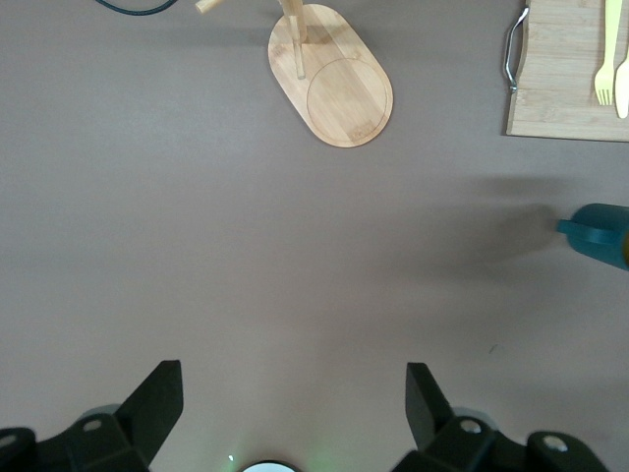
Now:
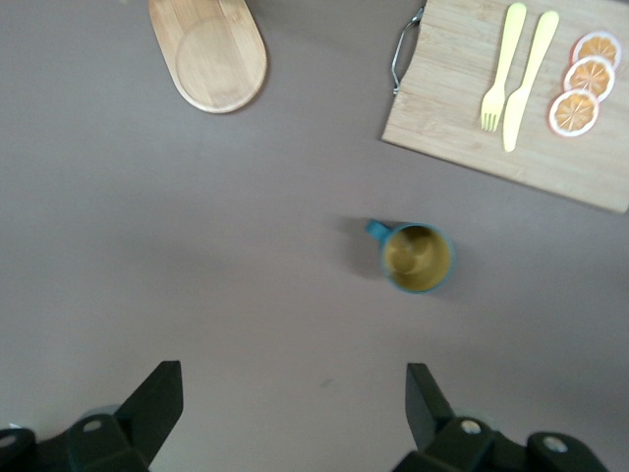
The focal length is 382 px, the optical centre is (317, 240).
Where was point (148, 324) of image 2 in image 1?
[329, 344]
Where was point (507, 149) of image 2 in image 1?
[621, 117]
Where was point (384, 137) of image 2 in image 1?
[511, 132]
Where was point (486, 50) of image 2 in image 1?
[591, 33]
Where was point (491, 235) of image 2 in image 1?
[614, 191]
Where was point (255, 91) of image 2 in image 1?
[387, 119]
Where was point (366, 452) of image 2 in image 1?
[537, 396]
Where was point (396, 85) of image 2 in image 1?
[512, 83]
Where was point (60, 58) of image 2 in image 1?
[192, 132]
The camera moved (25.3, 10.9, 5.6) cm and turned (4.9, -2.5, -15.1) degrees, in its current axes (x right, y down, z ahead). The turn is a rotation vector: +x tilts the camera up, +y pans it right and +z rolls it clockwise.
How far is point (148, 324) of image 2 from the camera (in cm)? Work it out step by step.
In image 1: (329, 344)
Lens distortion: small
Without the rotation = (329, 344) rotated by (-4.9, 2.5, 15.1) degrees = (313, 381)
Shift in x = 313 - 148 = 165 px
Pixels from centre = 313 - 317 = -4 px
Depth = (focal length * move right - pixels from centre * move ahead) / shift = (382 * 25.3 - (-4) * 5.6) / 165 = (9664.6 - (-22.4)) / 165 = 9687 / 165 = 58.7 cm
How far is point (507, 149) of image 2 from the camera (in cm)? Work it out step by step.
In image 1: (621, 117)
Lens distortion: small
Without the rotation = (621, 117) rotated by (-4.9, 2.5, 15.1) degrees = (662, 234)
Shift in x = 662 - 507 = 155 px
Pixels from centre = 662 - 317 = 345 px
Depth = (focal length * move right - pixels from centre * move ahead) / shift = (382 * 25.3 - 345 * 5.6) / 155 = (9664.6 - 1932) / 155 = 7732.6 / 155 = 49.9 cm
